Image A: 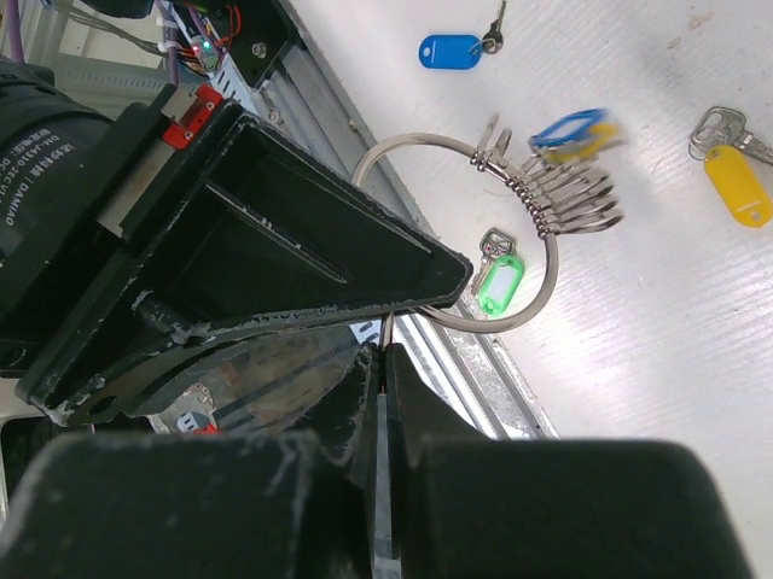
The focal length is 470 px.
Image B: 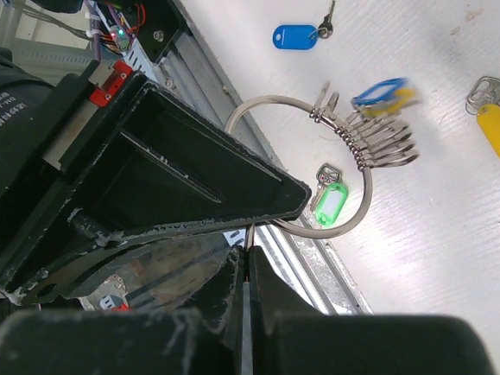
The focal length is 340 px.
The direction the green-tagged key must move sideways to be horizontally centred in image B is left.
